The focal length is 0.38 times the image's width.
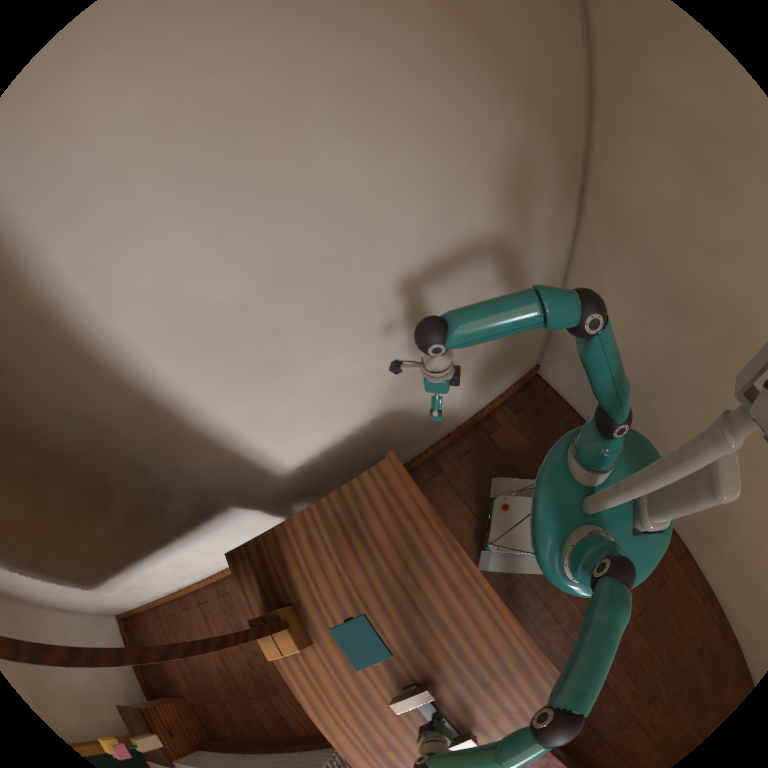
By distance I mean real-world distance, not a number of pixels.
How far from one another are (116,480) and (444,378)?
956mm

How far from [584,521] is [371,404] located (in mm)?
780

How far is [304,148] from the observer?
358 mm

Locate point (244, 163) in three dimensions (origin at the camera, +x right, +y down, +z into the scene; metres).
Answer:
(-0.222, -0.350, 0.327)

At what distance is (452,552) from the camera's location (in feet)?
2.22

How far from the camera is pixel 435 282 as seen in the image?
75.4 centimetres

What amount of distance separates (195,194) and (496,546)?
1.59 m

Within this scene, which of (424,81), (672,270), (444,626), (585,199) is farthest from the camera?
(585,199)

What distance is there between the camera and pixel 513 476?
151.0cm

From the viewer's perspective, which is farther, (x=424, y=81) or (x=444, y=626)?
(x=444, y=626)

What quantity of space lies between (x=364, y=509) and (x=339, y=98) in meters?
0.98

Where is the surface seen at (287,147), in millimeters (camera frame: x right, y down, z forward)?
(-158, -387, 343)

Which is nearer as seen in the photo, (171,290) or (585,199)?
(171,290)

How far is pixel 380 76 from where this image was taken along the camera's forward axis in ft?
0.98

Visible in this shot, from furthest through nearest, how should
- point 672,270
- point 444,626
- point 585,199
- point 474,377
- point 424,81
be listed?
1. point 474,377
2. point 585,199
3. point 672,270
4. point 444,626
5. point 424,81

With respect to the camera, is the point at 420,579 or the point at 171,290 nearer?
the point at 171,290

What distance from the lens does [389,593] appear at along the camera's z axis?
2.124ft

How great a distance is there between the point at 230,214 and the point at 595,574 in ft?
3.21

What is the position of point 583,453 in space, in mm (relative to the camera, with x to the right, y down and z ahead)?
(531, 185, 628)

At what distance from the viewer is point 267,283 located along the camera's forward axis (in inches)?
20.01

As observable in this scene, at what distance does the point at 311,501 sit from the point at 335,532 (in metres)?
0.61

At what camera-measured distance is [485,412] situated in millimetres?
1703

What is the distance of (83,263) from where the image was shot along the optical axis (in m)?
0.26
